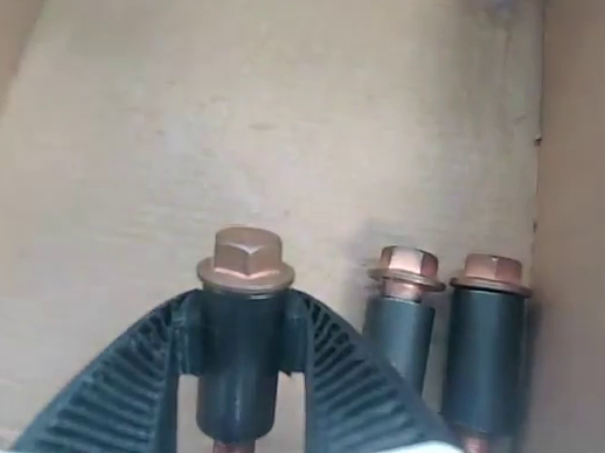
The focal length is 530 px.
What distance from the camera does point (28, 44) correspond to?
0.644 feet

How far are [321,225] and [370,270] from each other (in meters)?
0.026

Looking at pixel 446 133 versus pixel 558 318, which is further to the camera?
pixel 446 133

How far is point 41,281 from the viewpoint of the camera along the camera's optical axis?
7.07 inches

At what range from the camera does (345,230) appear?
172 mm

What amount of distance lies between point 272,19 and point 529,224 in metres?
0.116

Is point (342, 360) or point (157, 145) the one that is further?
point (157, 145)

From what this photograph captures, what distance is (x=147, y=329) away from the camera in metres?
0.107

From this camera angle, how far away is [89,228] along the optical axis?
0.601ft

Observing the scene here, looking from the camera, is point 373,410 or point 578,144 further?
point 578,144

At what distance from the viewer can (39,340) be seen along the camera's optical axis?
175 millimetres

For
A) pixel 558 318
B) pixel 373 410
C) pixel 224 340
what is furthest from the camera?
pixel 558 318

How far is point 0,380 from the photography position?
172mm

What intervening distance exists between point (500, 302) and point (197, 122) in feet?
0.384

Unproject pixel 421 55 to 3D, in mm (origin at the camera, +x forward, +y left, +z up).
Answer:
(184, -42, 60)

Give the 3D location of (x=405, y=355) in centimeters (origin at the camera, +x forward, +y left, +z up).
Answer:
(14.6, -2.8, -3.5)

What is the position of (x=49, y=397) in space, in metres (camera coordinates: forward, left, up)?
(0.170, 0.080, -0.054)

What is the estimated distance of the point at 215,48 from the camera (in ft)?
0.637

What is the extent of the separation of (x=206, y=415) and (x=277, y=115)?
0.105 meters

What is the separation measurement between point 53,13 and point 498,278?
0.187 metres

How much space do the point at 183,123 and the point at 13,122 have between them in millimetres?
62

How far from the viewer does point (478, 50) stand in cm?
18.1

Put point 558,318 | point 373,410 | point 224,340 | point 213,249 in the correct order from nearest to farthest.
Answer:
point 373,410 → point 224,340 → point 558,318 → point 213,249
